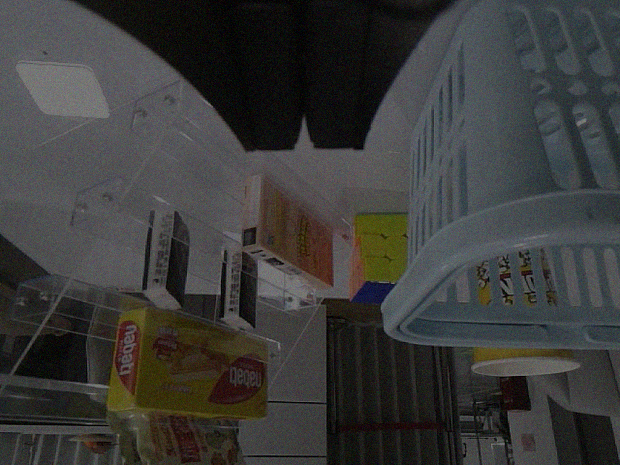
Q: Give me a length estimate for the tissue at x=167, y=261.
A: close to 85 millimetres
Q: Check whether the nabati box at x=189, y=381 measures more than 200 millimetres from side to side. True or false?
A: false
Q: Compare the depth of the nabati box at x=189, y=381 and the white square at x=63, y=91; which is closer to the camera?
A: Looks like the white square.
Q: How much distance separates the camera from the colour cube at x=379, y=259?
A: Maybe 556 millimetres.
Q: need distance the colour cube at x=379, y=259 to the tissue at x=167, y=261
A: I'd say 253 millimetres.
